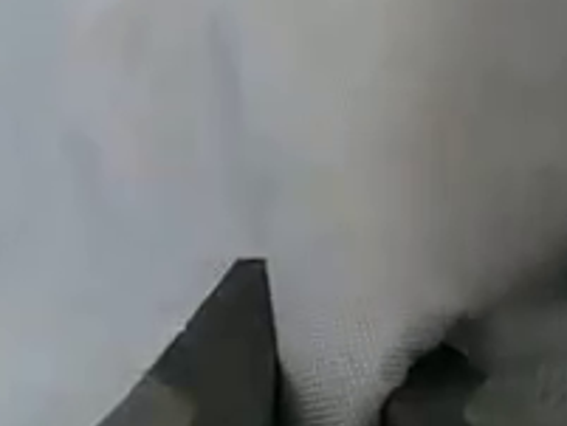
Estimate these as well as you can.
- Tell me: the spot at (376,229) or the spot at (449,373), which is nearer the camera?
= spot at (449,373)
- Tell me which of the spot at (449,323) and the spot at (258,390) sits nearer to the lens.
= spot at (258,390)
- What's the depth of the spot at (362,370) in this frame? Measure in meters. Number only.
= 0.08
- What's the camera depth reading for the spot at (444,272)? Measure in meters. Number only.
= 0.10
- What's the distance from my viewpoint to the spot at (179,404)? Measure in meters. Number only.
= 0.07
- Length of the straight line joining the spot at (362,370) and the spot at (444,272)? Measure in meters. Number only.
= 0.02
